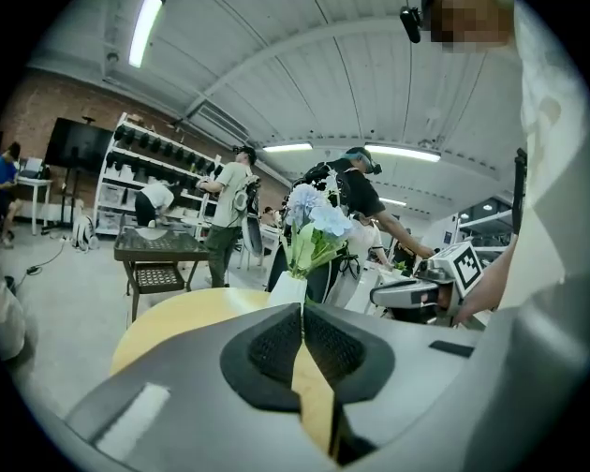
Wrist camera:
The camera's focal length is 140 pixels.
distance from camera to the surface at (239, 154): 1.4 metres
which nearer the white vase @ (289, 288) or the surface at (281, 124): The white vase @ (289, 288)
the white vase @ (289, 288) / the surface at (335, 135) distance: 3.0 metres
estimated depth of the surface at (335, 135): 2.3 metres
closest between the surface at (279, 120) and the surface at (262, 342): The surface at (262, 342)
